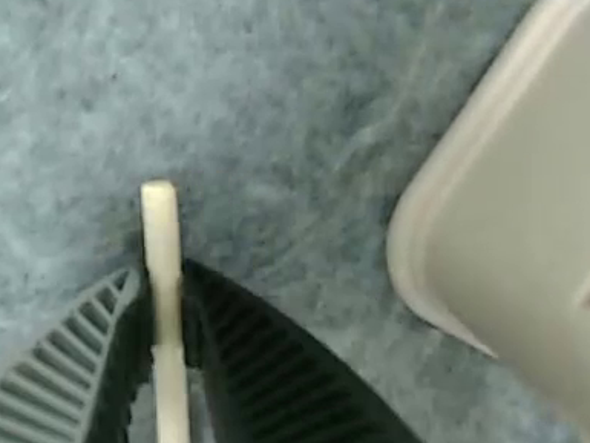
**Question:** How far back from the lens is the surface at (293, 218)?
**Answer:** Close to 4.9 inches.

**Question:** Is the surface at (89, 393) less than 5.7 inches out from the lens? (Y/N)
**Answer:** Y

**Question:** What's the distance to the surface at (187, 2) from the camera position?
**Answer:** About 4.4 inches from the camera.

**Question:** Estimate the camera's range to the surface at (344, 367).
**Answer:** Close to 3.9 inches.

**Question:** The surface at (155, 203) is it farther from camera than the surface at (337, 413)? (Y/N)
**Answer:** Y

